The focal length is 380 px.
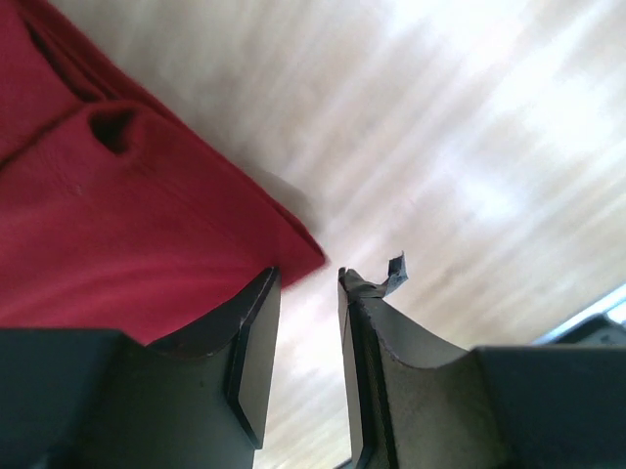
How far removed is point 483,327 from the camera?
0.24 m

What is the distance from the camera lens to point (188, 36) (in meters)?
0.11

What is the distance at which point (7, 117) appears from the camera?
0.366 feet

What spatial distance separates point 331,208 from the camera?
15.7cm

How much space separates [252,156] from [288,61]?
3.5cm

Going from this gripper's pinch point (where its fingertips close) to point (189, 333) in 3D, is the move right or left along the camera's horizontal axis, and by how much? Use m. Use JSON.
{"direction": "left", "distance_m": 0.025}

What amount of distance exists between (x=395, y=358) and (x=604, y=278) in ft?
0.73

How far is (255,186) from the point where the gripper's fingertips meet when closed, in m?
0.04

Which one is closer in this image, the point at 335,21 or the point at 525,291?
the point at 335,21

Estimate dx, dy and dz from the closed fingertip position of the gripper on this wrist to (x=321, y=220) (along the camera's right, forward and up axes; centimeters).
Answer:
(0.6, 1.0, 2.4)

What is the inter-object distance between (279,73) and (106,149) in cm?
6.0

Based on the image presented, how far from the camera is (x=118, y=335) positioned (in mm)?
39

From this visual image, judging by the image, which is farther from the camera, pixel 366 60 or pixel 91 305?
pixel 91 305

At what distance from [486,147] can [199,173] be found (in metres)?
0.11

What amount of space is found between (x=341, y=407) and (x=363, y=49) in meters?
0.24

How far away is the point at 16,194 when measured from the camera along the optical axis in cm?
12.6

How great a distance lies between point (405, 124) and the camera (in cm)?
13.8

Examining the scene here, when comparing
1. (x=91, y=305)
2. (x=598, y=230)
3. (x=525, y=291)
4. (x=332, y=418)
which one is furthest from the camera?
(x=332, y=418)

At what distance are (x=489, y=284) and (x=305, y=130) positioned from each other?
0.14 meters

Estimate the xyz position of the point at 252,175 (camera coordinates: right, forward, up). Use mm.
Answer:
(-23, 141, 22)

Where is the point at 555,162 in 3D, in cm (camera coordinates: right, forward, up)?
(10.2, 16.0, 3.0)

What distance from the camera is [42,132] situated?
0.380 feet

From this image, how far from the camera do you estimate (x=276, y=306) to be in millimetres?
138

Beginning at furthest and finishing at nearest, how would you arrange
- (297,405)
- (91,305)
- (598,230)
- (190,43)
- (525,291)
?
1. (297,405)
2. (525,291)
3. (598,230)
4. (91,305)
5. (190,43)

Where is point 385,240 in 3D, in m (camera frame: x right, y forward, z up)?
(0.032, 0.173, -0.003)

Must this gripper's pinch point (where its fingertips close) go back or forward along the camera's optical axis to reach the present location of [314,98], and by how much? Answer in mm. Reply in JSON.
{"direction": "back", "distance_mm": 24}

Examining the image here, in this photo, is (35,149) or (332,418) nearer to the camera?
(35,149)
